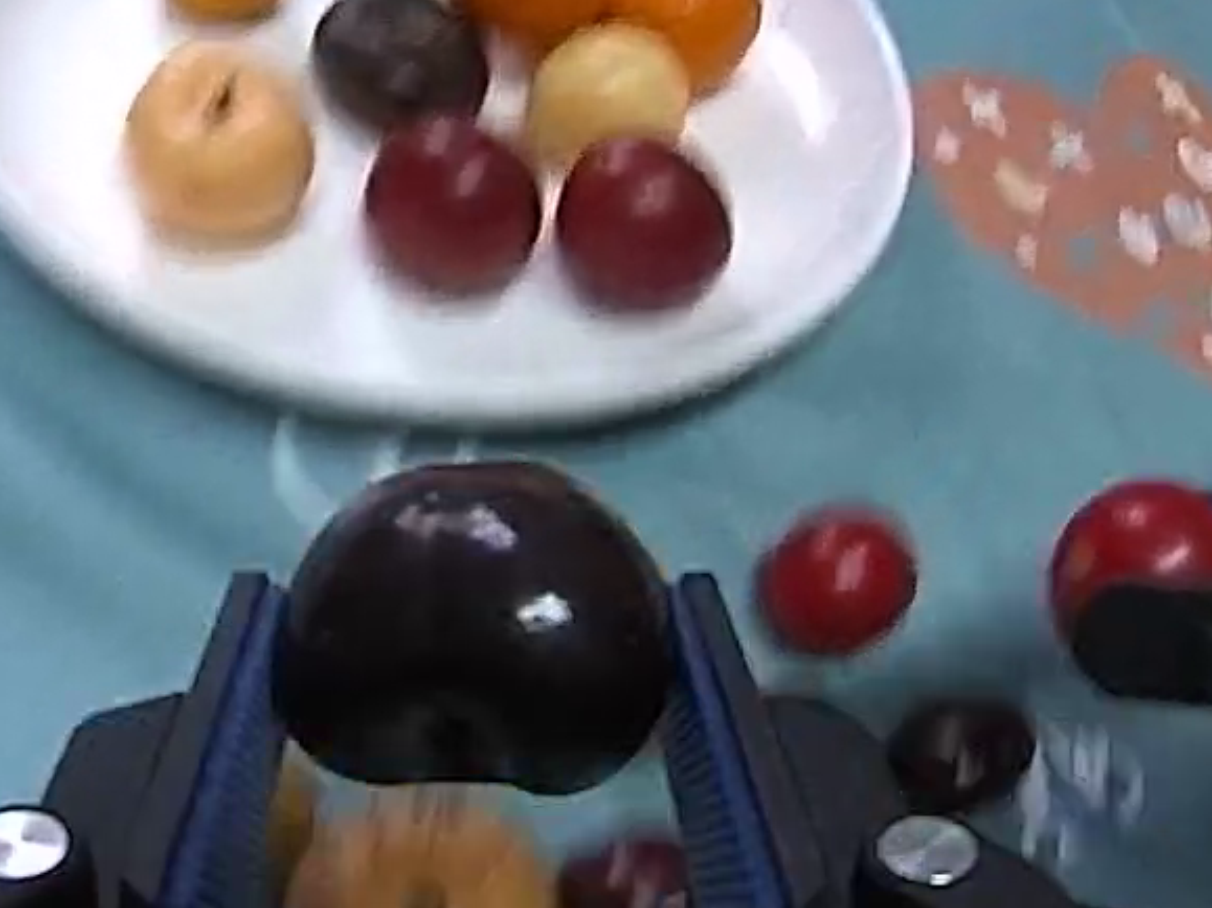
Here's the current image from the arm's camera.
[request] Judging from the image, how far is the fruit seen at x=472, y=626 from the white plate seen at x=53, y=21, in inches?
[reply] 10.1 inches
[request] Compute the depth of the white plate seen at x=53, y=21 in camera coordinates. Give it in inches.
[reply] 12.4 inches
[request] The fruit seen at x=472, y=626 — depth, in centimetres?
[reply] 10.1 centimetres
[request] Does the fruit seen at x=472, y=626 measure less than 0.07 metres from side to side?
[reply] yes
